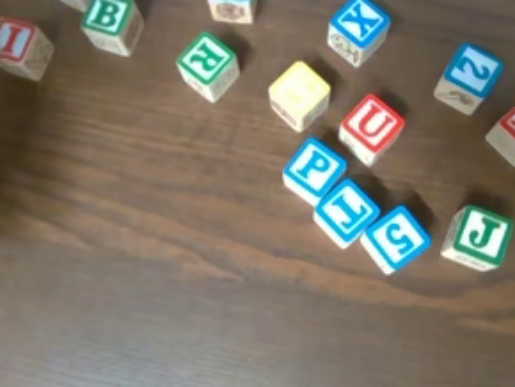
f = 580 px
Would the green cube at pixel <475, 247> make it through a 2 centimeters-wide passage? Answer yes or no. No
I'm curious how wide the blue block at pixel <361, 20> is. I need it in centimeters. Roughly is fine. 3 centimeters
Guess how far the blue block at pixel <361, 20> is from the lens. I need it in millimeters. 382 millimeters
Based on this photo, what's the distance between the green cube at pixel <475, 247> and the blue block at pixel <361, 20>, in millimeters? 164 millimeters
